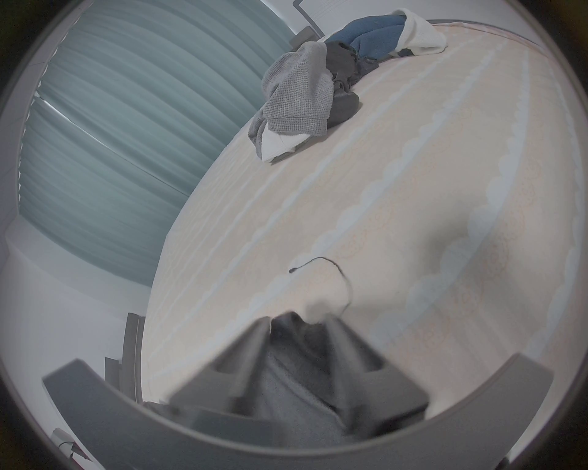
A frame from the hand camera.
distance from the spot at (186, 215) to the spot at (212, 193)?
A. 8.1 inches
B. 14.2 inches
B

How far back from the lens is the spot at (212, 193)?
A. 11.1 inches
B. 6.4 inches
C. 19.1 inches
C

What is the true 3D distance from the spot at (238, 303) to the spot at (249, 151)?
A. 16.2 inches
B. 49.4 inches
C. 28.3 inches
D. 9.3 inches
A

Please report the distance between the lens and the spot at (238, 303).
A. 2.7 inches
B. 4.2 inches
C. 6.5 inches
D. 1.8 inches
C

